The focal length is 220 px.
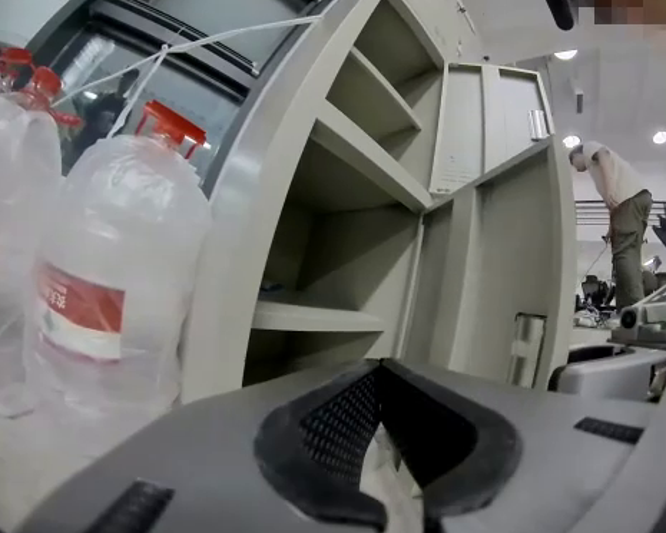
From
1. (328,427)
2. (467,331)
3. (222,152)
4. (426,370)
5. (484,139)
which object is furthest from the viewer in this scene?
(222,152)

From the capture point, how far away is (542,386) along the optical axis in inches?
3.74

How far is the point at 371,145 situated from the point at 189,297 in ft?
1.171

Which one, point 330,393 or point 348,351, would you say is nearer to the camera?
point 330,393

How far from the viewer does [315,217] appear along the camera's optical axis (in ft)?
2.186

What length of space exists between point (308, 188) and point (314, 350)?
14.86 inches

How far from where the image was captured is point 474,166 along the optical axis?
32.8cm

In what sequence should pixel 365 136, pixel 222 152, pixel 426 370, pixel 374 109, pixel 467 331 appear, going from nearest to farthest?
pixel 426 370 < pixel 467 331 < pixel 365 136 < pixel 374 109 < pixel 222 152

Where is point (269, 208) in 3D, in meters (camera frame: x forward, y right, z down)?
(0.188, -0.056, -0.050)

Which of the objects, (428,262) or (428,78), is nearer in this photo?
(428,262)

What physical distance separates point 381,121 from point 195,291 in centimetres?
51.9

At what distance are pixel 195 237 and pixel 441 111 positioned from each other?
1.774 feet

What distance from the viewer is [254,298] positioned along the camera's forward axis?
0.622ft

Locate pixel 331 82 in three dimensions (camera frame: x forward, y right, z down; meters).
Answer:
(0.203, -0.011, -0.211)

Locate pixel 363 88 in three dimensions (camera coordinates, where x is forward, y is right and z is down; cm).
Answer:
(35.5, 4.6, -36.3)

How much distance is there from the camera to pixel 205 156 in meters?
0.778

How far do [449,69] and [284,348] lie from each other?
0.886m

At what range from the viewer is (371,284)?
1.439 feet

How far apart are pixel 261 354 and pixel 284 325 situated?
0.350m

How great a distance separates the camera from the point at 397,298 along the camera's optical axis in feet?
1.255

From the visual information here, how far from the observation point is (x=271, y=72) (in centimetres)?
76.9

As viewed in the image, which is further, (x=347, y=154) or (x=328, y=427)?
(x=347, y=154)

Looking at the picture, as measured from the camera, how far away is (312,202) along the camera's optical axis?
0.556 m
